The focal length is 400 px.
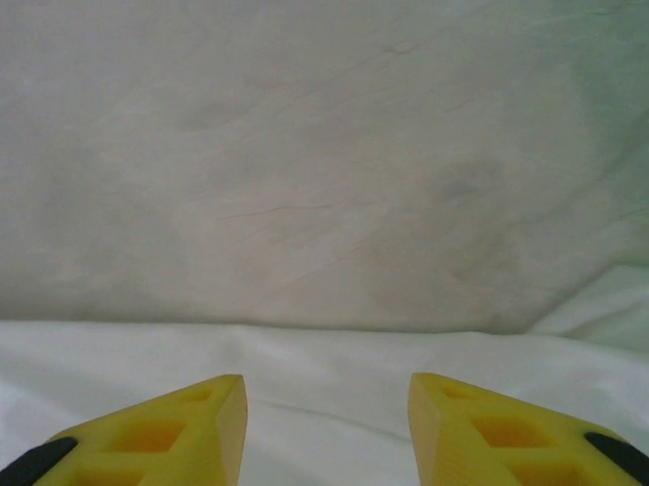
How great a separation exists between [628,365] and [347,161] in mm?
131

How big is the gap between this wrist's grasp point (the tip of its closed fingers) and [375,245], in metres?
0.088

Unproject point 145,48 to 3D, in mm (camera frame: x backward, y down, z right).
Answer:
(-195, -97, -86)

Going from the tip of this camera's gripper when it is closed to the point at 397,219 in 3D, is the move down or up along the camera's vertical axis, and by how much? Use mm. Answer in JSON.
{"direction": "up", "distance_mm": 46}

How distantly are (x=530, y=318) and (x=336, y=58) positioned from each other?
131mm

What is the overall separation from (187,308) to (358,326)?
0.091 m

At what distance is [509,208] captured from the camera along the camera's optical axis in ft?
0.496

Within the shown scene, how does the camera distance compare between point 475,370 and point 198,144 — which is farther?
point 198,144

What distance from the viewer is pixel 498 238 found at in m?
0.154

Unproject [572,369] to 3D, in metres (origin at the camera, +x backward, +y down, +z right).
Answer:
(-0.151, 0.048, 0.097)

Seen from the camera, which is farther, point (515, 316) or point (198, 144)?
point (198, 144)

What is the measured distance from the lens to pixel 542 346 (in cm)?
15.4

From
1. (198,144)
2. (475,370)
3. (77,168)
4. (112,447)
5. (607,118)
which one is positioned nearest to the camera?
(112,447)

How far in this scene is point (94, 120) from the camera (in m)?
0.211

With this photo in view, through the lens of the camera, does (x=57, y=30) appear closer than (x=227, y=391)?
No

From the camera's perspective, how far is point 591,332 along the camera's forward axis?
147 mm

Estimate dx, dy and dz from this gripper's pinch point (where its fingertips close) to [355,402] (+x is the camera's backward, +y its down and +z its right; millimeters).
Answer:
(-89, 38, 15)

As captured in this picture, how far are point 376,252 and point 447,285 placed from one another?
0.032m

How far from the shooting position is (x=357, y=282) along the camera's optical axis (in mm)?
175

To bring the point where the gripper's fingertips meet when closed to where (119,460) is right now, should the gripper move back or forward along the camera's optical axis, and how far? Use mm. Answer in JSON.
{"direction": "back", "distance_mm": 34}

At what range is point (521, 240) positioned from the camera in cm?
15.1

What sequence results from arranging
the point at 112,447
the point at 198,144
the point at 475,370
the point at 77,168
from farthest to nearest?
the point at 77,168 > the point at 198,144 > the point at 475,370 > the point at 112,447

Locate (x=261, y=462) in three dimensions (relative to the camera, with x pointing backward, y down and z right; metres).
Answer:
(-0.203, 0.112, -0.030)

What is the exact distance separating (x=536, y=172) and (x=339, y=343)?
10.7 cm

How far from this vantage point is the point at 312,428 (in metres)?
0.191

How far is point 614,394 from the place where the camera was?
14.8cm

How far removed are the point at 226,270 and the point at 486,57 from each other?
14.4 centimetres
